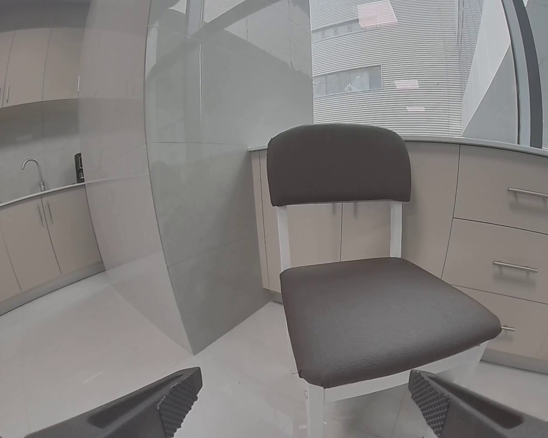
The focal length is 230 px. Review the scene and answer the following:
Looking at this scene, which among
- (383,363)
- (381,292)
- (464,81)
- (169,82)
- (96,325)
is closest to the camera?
(383,363)

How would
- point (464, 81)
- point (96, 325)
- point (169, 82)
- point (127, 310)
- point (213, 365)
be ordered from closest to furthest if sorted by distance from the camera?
point (169, 82), point (213, 365), point (464, 81), point (96, 325), point (127, 310)

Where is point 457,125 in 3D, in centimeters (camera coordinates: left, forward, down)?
(-89.1, 90.2, -51.2)

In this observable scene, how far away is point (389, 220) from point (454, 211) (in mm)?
211

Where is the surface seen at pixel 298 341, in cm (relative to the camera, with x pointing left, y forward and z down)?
(-3.4, 30.0, 17.9)

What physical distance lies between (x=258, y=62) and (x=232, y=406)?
4.517 ft

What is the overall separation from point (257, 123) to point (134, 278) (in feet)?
3.080

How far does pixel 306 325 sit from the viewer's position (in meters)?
0.328

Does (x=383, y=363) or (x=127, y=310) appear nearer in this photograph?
(x=383, y=363)

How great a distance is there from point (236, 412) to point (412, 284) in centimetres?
64.0

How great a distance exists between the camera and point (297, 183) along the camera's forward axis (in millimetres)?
552

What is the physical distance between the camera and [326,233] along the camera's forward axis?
2.821 ft

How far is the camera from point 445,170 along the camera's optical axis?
56.8cm

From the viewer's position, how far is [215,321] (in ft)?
2.954

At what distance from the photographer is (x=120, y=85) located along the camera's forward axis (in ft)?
2.369

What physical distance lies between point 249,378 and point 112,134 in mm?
1097

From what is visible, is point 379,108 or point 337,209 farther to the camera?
point 379,108

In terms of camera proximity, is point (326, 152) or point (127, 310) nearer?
point (326, 152)

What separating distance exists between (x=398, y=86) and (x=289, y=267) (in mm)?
1152

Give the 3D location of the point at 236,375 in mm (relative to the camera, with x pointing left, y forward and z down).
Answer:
(151, 703, 559)

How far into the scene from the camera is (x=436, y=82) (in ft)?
3.010

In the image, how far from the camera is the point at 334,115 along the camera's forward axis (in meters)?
1.335

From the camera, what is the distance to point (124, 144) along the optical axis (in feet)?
2.487
